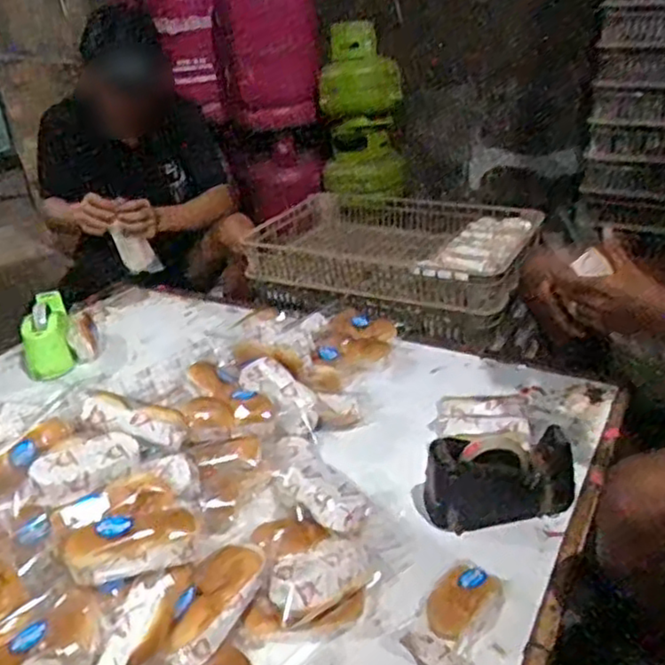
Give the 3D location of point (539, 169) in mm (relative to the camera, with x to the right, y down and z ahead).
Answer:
(595, -470, 1944)

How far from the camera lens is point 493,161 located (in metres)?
2.10

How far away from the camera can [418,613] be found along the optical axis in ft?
2.68

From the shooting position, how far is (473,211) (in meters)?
1.60

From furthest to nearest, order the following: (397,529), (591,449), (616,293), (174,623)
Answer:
1. (591,449)
2. (397,529)
3. (616,293)
4. (174,623)

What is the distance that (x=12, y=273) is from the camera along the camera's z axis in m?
1.57

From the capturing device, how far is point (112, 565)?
750 mm

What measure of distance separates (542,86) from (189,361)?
1.15m

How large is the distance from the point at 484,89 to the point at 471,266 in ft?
2.85

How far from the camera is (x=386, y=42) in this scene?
7.260ft

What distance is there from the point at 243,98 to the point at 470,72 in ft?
2.28

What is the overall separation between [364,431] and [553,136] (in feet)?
3.52

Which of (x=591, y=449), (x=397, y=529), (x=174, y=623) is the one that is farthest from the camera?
(x=591, y=449)

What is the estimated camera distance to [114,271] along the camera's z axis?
1.62 metres

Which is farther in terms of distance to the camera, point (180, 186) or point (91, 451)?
point (180, 186)

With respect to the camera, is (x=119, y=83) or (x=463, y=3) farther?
(x=463, y=3)

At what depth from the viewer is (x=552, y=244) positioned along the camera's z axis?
0.99 m

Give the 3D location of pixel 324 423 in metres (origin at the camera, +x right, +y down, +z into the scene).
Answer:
(-0.013, 0.145, 1.102)

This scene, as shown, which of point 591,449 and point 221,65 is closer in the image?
point 591,449

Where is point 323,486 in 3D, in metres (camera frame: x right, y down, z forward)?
(-0.011, 0.194, 0.871)

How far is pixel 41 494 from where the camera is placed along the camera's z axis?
0.80 meters

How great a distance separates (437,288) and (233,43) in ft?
3.77

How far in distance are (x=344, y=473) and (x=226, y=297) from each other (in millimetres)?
722
